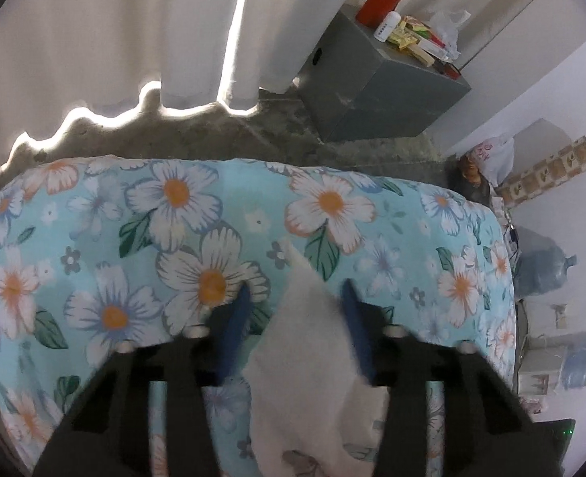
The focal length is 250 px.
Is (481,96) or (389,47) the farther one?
(481,96)

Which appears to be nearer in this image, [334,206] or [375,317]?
[375,317]

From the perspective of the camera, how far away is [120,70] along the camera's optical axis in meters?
0.461

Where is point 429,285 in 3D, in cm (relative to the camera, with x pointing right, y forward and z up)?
(11.2, 17.7, -4.0)

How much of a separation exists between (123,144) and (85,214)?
68.6cm

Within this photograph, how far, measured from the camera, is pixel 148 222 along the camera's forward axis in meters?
0.129

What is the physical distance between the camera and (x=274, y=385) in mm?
122

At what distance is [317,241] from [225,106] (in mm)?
777

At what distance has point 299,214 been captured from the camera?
0.160m

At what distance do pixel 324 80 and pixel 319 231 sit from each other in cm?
72.4

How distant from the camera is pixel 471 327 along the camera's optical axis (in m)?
0.184

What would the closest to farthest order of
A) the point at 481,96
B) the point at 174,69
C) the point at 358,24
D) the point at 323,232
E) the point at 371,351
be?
the point at 371,351
the point at 323,232
the point at 358,24
the point at 174,69
the point at 481,96

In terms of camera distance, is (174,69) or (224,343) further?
(174,69)

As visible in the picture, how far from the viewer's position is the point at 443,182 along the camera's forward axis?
0.987 meters

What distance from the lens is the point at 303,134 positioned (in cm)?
79.7

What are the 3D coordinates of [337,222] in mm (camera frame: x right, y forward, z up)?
(30, 166, 11)

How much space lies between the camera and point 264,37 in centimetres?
51.4

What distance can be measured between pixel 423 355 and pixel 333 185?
0.141 metres

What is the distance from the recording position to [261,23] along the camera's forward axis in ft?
1.500

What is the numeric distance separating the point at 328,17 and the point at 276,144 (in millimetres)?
445

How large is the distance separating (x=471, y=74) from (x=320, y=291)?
1202 millimetres

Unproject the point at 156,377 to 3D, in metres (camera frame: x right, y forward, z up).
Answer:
(-0.046, 0.065, -0.048)

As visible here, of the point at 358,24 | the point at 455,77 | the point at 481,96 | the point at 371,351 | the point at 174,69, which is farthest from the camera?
the point at 481,96
